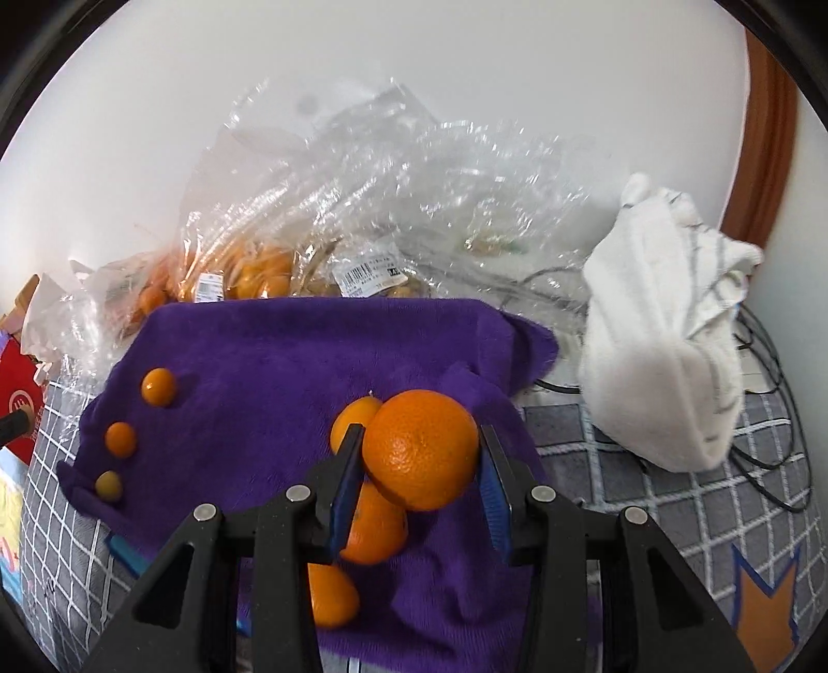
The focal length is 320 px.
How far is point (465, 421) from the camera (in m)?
0.10
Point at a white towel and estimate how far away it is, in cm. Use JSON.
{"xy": [660, 375], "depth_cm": 13.2}
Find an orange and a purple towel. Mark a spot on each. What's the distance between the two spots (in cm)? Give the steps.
Orange: pixel (420, 447), depth ≈ 9.4 cm
Purple towel: pixel (265, 375), depth ≈ 22.3 cm
Difference in the image plane ≈ 11.8 cm
Depth difference = 22.3 - 9.4 = 12.9 cm
Straight-line distance = √(difference in the image plane² + depth difference²) = √(11.8² + 12.9²) = 17.5 cm
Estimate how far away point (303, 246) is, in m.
0.28
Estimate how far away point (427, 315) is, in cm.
21.1
